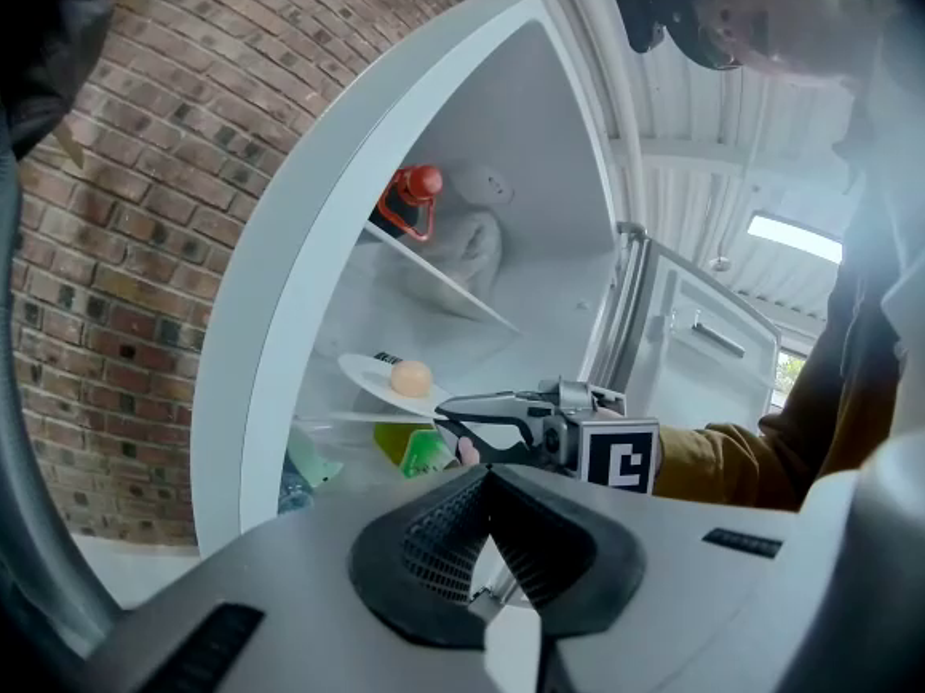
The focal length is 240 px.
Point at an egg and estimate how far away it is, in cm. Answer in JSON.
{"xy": [412, 376], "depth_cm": 25.6}
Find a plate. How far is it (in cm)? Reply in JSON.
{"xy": [368, 376], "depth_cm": 24.5}
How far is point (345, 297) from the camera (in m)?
0.46
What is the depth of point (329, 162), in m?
0.07
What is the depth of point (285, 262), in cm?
6.6
